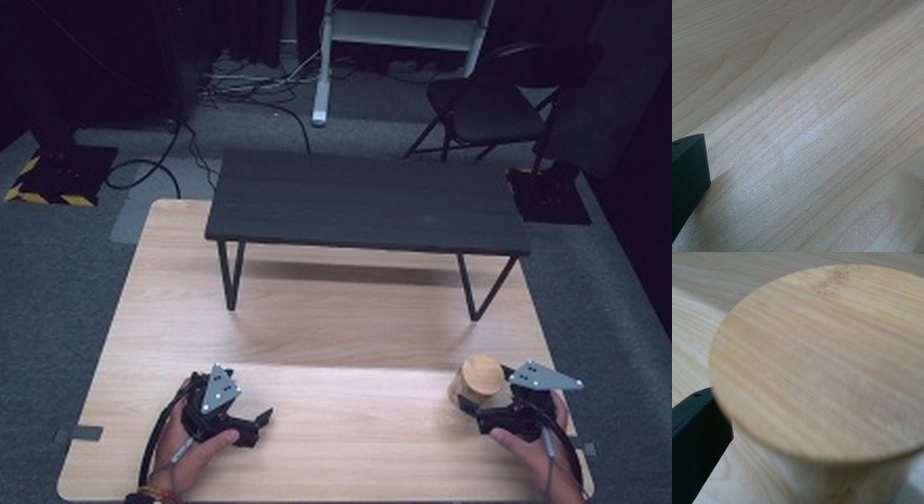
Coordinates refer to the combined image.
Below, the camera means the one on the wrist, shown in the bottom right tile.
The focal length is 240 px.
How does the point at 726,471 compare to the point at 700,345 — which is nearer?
the point at 726,471

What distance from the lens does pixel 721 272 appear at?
29.4 cm

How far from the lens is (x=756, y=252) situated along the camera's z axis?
0.316 m

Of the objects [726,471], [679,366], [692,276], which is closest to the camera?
[726,471]

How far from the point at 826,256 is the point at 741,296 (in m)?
0.117

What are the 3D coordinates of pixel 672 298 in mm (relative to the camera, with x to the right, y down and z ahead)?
(-133, -85, 273)

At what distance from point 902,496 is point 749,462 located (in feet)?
0.296

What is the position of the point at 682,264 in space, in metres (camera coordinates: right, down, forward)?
(-0.143, -0.142, 0.317)

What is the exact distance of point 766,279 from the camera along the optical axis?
27.4 cm

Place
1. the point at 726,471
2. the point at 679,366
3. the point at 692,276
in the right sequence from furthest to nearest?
the point at 692,276 > the point at 679,366 > the point at 726,471

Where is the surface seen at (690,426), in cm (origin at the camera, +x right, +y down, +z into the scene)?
(-2.9, 1.3, 7.0)

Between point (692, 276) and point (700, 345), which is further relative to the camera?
point (692, 276)

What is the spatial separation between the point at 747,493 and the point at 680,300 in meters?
0.216

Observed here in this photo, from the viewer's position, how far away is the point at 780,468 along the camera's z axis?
14.7cm

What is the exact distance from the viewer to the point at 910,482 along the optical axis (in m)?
0.131

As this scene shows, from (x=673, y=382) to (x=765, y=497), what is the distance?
118 millimetres

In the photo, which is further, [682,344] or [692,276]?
[692,276]

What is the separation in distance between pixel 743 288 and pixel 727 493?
0.206 m

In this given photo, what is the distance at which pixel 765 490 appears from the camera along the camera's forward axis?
14.1 centimetres

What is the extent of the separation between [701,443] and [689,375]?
0.460 ft

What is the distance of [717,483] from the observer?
14.8 centimetres

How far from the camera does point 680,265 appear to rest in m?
0.315

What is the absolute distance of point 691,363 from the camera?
0.690 feet
